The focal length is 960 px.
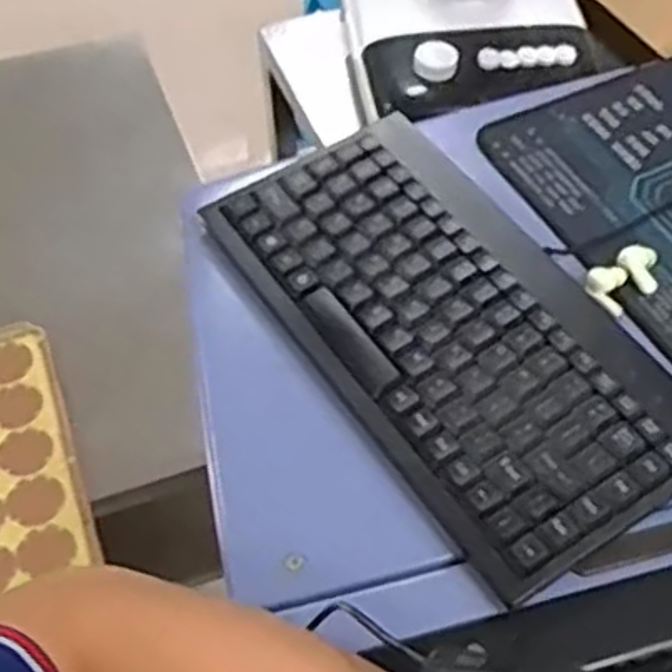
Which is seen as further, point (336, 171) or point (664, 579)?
point (336, 171)

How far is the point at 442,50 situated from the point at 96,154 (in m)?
0.373

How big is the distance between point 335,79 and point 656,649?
897 mm

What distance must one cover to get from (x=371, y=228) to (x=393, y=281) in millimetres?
41

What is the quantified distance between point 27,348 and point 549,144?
1.609ft

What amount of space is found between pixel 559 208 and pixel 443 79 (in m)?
0.467

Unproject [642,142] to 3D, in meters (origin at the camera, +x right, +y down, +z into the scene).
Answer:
(0.202, -0.127, 0.635)

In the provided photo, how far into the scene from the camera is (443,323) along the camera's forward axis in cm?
51.4

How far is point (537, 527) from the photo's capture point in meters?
0.443

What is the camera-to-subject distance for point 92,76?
1035 millimetres

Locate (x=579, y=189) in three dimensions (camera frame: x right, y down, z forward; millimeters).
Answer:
(154, -92, 607)

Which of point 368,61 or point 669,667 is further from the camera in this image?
point 368,61

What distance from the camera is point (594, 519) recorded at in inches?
17.45

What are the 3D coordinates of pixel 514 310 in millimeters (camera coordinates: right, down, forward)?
(96, -14, 516)

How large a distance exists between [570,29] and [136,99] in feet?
1.577

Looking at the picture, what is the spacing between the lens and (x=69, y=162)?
39.61 inches

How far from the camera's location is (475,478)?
0.460m

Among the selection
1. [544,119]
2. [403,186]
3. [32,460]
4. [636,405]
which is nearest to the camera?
[636,405]

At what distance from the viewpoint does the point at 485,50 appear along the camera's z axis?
3.345 feet

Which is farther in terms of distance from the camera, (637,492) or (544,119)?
(544,119)

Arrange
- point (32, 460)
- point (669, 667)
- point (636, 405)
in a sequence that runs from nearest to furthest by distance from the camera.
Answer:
point (669, 667)
point (636, 405)
point (32, 460)

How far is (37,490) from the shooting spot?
78.1 cm

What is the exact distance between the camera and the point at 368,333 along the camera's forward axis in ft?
1.686
